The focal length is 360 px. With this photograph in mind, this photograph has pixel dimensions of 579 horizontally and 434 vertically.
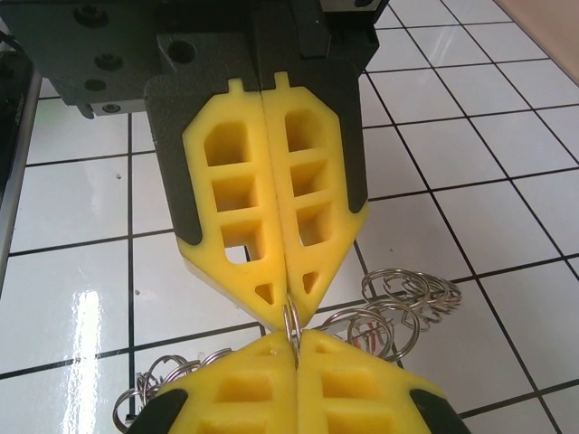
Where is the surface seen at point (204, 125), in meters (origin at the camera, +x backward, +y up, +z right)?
(-0.083, 0.022, -0.020)

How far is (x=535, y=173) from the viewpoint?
403mm

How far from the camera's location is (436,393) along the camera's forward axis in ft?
0.201

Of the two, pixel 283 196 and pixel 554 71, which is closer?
pixel 283 196

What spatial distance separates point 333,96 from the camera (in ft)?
0.305

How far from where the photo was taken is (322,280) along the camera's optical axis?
96 mm

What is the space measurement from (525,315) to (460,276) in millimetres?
61

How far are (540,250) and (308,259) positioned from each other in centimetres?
35.0

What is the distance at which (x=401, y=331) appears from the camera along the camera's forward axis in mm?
293

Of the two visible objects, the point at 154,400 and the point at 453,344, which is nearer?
the point at 154,400

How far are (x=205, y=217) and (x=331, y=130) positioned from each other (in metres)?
0.039

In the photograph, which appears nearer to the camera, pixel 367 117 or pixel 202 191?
pixel 202 191

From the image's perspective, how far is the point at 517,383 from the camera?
0.279 metres

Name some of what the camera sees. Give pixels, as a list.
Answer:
- keyring (292, 317)

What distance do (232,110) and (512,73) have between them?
0.565m

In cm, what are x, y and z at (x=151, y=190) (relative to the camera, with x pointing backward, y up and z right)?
(-34.6, 3.0, -13.4)

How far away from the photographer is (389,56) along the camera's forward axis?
0.500 m

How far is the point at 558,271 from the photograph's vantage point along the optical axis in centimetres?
33.6
